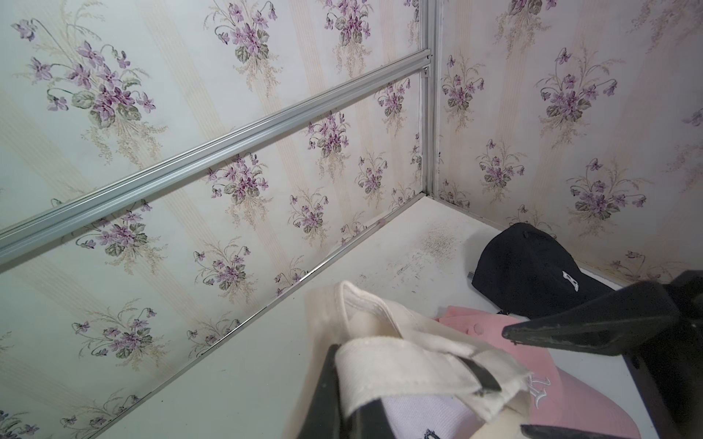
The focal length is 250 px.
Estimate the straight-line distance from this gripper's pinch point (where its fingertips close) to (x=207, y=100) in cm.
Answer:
48.1

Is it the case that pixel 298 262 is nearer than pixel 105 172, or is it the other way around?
pixel 105 172

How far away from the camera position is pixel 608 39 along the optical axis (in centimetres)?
41.5

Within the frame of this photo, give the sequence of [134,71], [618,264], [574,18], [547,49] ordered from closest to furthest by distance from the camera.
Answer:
[134,71]
[574,18]
[547,49]
[618,264]

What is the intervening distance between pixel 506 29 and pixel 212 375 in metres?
0.93

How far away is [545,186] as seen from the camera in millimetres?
601

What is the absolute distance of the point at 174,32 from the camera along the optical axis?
0.38 meters

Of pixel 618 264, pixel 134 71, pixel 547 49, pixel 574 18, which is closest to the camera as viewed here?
pixel 134 71

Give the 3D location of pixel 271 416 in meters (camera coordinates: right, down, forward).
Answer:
(-0.138, 0.341, 0.448)

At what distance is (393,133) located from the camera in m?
0.72

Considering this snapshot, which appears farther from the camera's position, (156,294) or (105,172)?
(156,294)

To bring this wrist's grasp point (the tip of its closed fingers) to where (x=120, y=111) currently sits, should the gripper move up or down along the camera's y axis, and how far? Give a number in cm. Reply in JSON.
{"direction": "up", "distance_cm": 20.0}

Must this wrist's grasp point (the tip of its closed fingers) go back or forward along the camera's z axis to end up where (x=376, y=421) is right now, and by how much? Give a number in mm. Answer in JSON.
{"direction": "back", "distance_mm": 35}

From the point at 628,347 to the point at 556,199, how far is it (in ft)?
1.87

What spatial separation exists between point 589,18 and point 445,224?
1.543 ft

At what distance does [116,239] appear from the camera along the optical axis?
428 mm

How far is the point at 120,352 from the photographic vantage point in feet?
1.61

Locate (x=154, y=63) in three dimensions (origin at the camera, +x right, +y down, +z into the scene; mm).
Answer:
(-293, -219, 375)

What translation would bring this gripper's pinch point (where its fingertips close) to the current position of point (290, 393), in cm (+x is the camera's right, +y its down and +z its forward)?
(-10.7, 26.6, 37.5)

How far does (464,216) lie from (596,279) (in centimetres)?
30.4

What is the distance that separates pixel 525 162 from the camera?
0.61m

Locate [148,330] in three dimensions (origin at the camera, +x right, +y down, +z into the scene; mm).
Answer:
(-411, 222, 511)

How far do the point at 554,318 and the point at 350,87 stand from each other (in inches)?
20.14

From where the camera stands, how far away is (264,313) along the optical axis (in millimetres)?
639

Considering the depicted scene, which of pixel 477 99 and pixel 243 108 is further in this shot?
pixel 477 99

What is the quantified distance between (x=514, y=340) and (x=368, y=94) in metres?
0.59

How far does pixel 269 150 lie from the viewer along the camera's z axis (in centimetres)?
53.3
